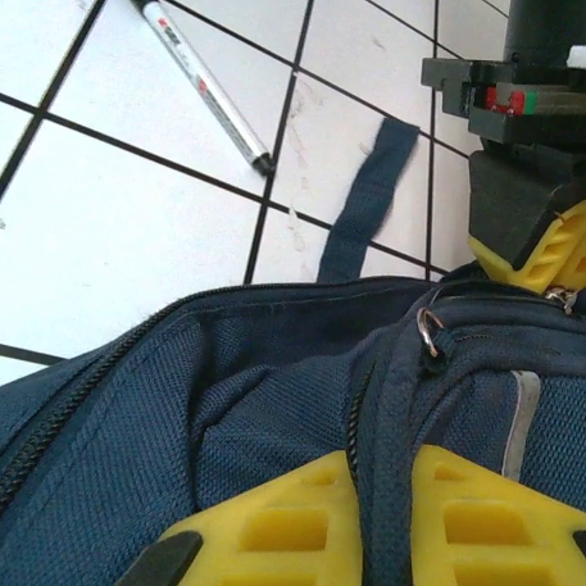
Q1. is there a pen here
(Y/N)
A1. Y

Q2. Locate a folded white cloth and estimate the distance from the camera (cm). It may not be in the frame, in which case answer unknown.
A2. unknown

